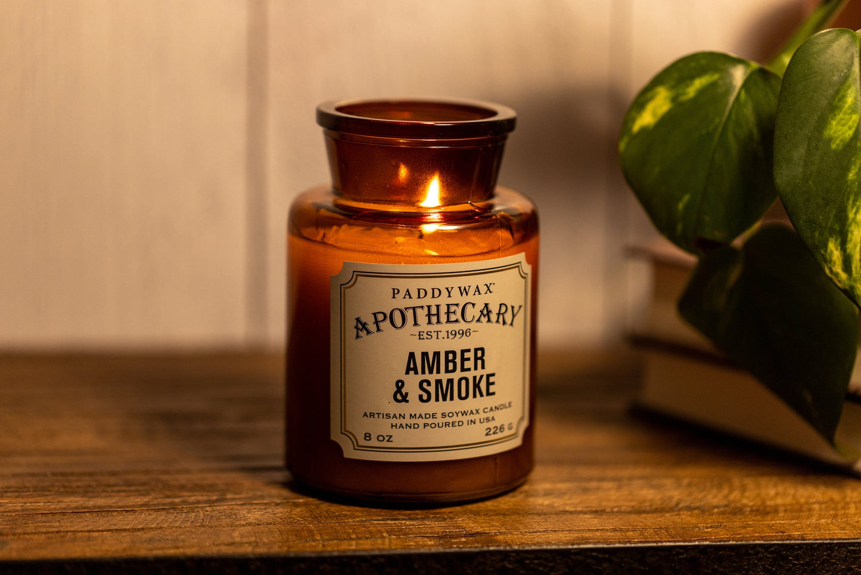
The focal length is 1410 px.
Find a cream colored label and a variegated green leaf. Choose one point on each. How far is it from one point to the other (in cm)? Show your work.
Cream colored label: at (429, 358), depth: about 44.1 cm
Variegated green leaf: at (779, 321), depth: about 46.9 cm
Gap across the image: about 11.6 cm
Depth gap = 46.9 - 44.1 = 2.8 cm
Total distance = sqrt(gap across the image^2 + depth gap^2) = sqrt(11.6^2 + 2.8^2) = 11.9 cm
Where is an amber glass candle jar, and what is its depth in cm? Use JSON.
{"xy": [410, 307], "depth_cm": 43.6}
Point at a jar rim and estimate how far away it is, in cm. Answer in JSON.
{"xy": [417, 117], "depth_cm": 48.1}
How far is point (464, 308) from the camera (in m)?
0.441
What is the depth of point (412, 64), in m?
0.598
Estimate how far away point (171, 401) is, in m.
0.558
